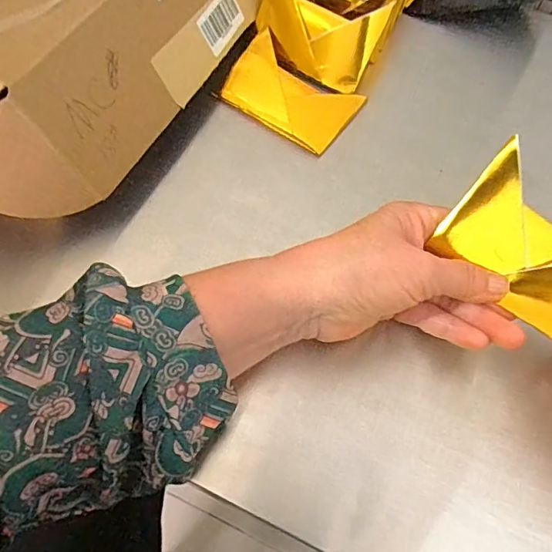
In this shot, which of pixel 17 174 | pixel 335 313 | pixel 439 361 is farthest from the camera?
pixel 439 361

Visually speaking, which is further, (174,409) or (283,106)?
(283,106)

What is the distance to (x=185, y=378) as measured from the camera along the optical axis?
9.69 inches

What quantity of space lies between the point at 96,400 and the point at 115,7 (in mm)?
238

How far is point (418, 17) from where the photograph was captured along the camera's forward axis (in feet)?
1.486

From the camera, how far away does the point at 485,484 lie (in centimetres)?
27.3

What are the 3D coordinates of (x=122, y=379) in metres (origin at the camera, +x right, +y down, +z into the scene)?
(-0.071, 0.048, 0.231)

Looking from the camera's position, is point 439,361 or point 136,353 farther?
point 439,361

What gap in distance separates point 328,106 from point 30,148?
21.8cm

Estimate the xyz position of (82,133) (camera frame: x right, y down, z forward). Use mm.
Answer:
(-118, -86, 302)

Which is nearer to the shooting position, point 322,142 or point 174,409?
point 174,409

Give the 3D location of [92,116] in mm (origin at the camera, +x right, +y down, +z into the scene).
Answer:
(-113, -99, 307)

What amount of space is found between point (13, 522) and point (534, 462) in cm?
27.2

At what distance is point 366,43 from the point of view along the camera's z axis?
393mm

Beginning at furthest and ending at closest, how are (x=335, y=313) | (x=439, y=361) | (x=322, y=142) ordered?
(x=322, y=142), (x=439, y=361), (x=335, y=313)

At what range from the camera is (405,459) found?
280mm

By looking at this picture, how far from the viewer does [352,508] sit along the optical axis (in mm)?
274

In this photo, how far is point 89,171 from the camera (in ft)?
1.018

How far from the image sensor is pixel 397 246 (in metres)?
0.254

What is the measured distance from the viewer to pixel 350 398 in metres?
0.295

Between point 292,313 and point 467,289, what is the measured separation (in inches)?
3.82

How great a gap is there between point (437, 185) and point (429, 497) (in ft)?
0.700

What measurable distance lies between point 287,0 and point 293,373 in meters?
0.292
